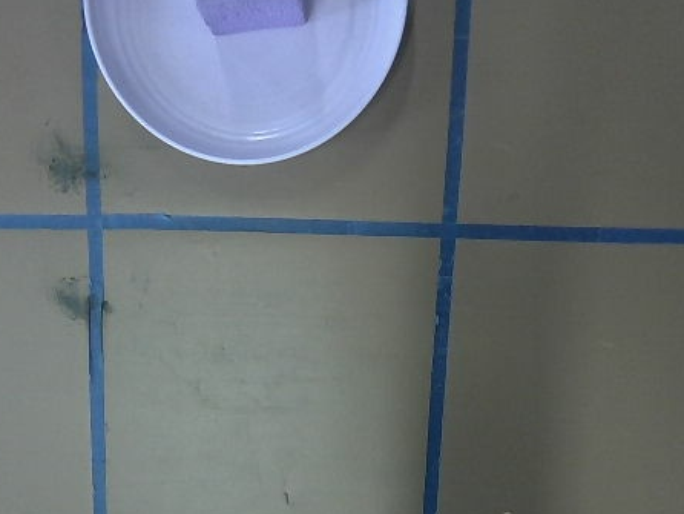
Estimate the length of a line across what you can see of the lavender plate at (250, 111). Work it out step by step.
Real size ~ 17.6 cm
Edges: (103, 73), (387, 73)
Size in the image = 387 - 103 = 284 px
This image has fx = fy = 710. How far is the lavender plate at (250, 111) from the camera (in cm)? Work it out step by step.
Depth = focal length * real size / size in the image = 710 * 17.6 / 284 = 44.0 cm
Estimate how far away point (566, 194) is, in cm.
46.5
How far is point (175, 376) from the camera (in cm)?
50.3
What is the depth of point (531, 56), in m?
0.452
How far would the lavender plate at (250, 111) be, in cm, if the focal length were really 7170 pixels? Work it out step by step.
Depth = focal length * real size / size in the image = 7170 * 17.6 / 284 = 444.3 cm
